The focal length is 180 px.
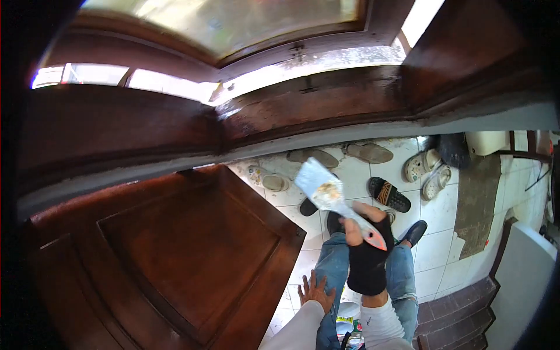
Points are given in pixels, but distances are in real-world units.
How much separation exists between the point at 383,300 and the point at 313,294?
0.307 m

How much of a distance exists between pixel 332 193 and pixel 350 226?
66 millimetres

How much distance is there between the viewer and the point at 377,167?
863mm

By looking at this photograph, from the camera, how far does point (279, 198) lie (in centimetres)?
103.2

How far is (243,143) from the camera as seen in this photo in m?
0.362

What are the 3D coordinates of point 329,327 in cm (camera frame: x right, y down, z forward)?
(12.9, 47.8, 45.0)

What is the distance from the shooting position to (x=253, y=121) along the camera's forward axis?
0.325 metres

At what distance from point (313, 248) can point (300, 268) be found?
17.3 centimetres

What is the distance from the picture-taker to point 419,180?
32.08 inches

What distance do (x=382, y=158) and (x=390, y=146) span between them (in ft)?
0.304

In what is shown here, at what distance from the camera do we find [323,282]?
0.570 meters

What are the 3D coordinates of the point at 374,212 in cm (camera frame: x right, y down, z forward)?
(12.6, 4.1, 25.2)

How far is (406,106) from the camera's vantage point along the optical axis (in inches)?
9.61

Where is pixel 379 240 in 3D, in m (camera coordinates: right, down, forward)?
(0.132, 0.084, 0.238)

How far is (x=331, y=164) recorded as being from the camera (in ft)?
2.932

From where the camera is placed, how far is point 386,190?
81.8cm

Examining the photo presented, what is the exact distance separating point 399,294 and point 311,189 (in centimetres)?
58.2
